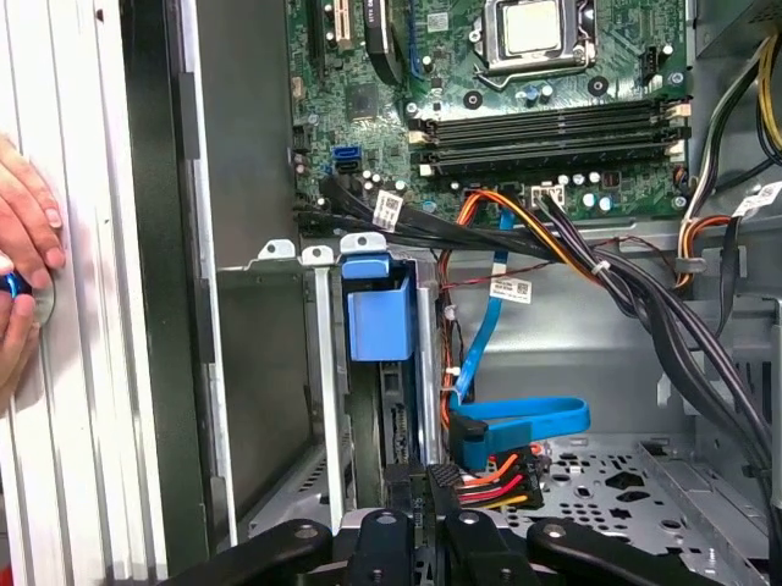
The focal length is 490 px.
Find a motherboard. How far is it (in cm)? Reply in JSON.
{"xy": [430, 100], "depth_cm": 31.0}
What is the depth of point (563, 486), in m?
0.272
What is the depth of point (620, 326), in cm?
31.6
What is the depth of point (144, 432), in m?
0.388
